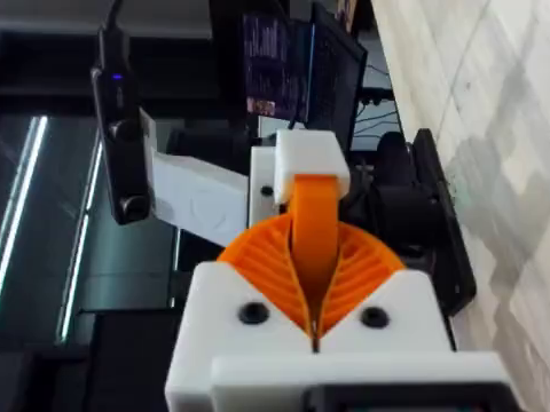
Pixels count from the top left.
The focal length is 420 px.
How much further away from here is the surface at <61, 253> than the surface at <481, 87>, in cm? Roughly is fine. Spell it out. Two hundred fifty-one centimetres
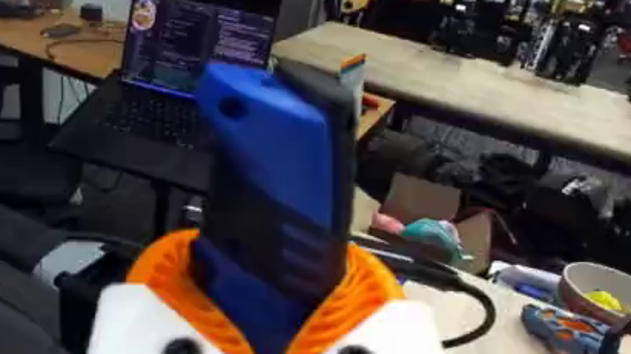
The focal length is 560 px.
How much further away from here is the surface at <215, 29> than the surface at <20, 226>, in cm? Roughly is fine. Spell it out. Seventy centimetres
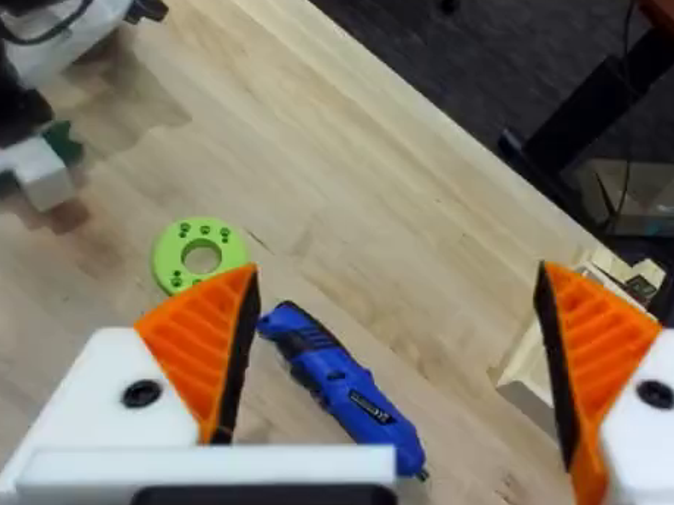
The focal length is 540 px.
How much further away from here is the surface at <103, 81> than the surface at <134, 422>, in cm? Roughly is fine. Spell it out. Fifty centimetres
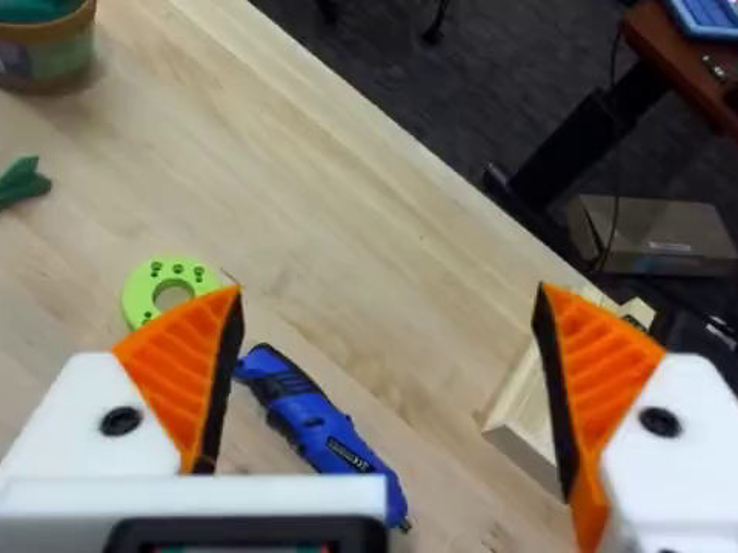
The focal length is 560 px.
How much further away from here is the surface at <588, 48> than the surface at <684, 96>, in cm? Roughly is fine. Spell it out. One hundred twenty-nine centimetres
